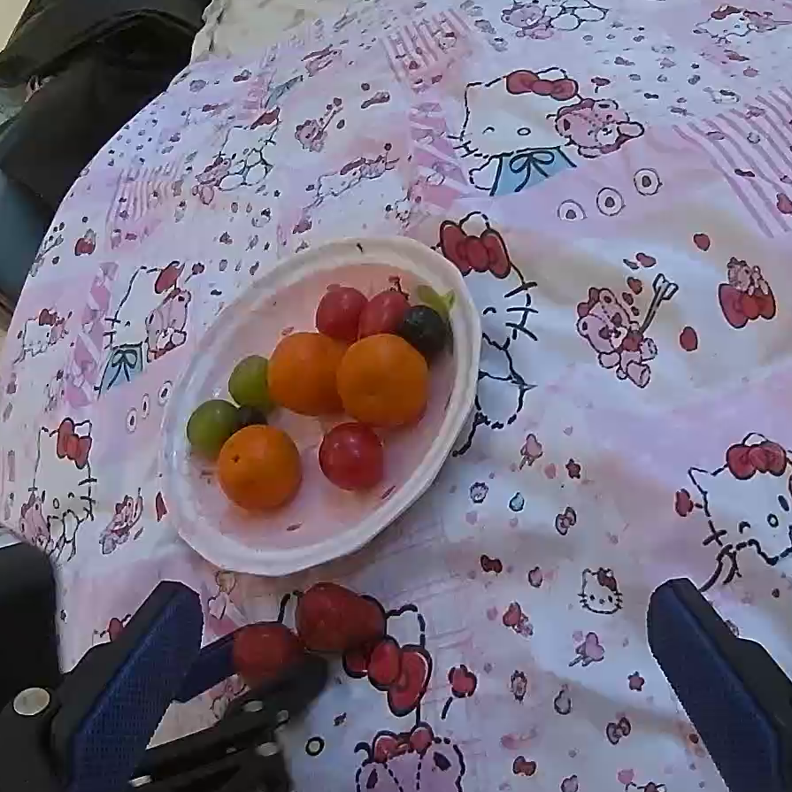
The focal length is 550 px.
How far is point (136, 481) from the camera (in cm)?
32.6
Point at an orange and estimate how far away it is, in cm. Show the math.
Location: (384, 379)
Opposite edges: (383, 334), (383, 426)
Span in pixels = 426 - 334 = 92 px
Actual span ≈ 4.2 cm
Distance = focal length · actual span / span in pixels = 550 · 4.2 / 92 = 25.1 cm
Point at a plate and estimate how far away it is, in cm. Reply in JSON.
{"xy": [325, 522], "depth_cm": 25.6}
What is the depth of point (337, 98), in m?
0.436
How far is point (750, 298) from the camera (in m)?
0.199
